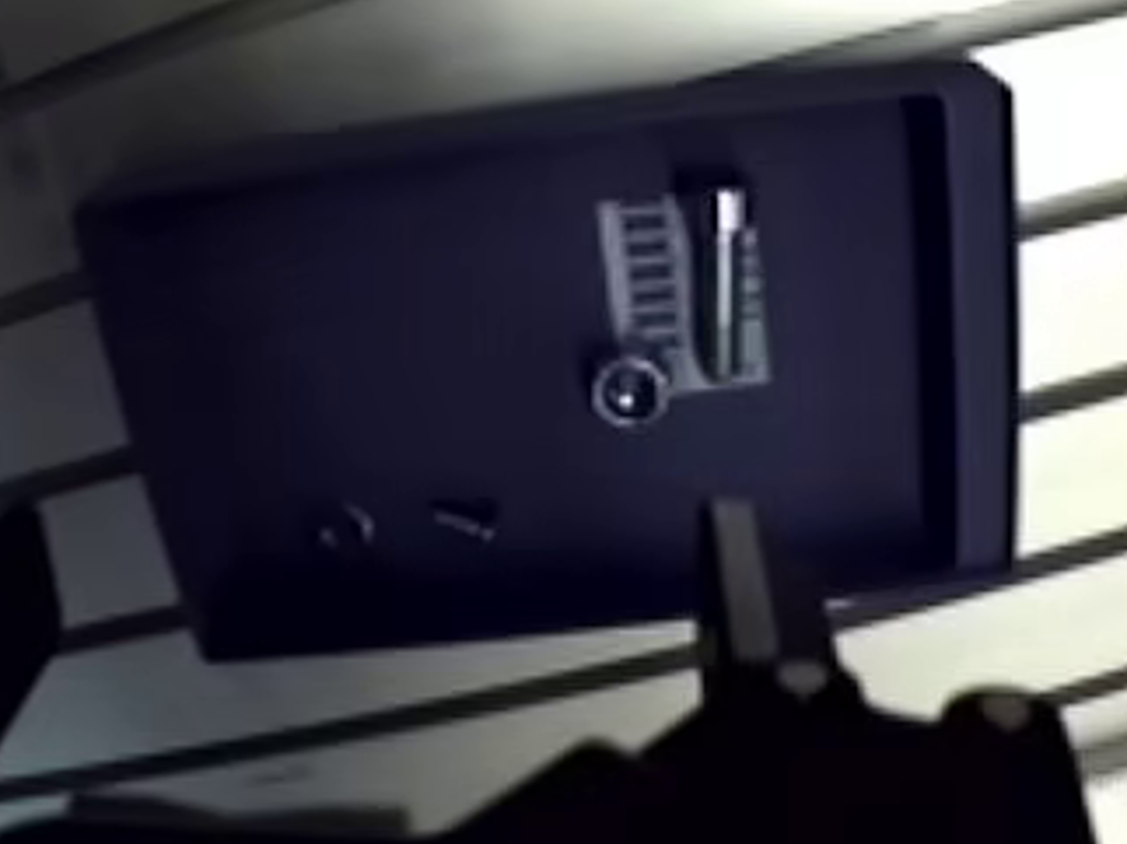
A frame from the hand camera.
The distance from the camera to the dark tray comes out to 318 mm.
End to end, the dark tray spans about 208 mm.
